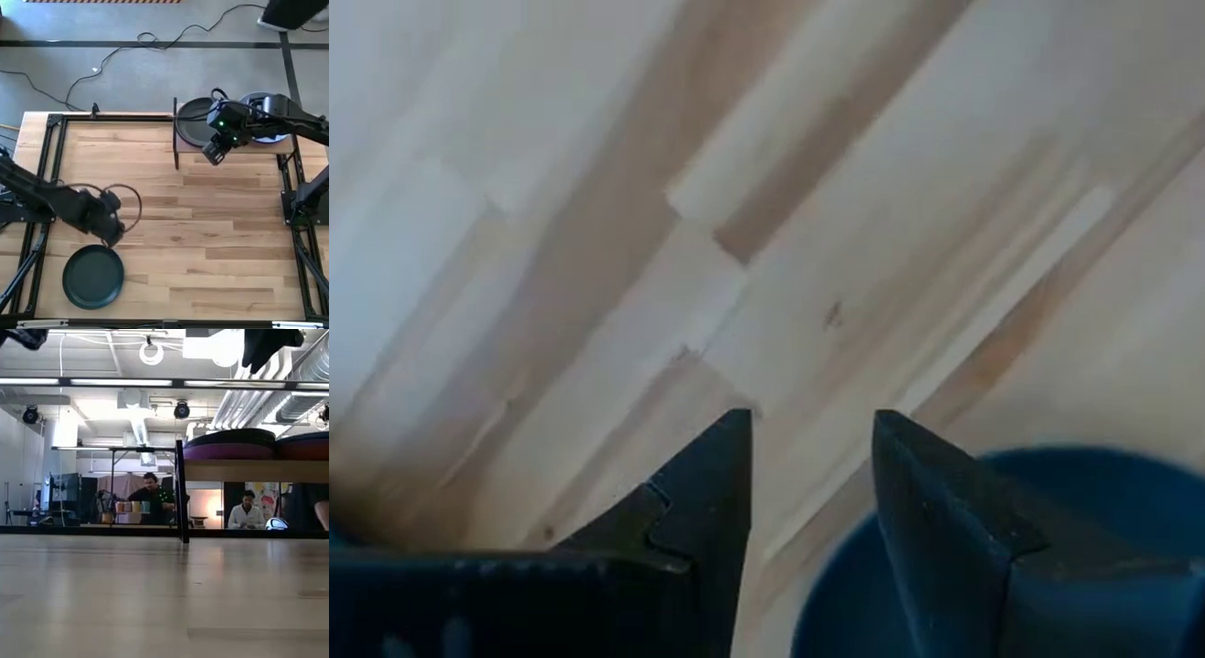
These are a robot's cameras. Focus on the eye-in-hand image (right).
What's the move from fingertips to the dark plate @ (1127, 503), per gripper axis? Use a full sentence.
Along the gripper's own axes, the dark plate @ (1127, 503) is offset from the fingertips by 124 mm to the right, 78 mm down and 88 mm forward.

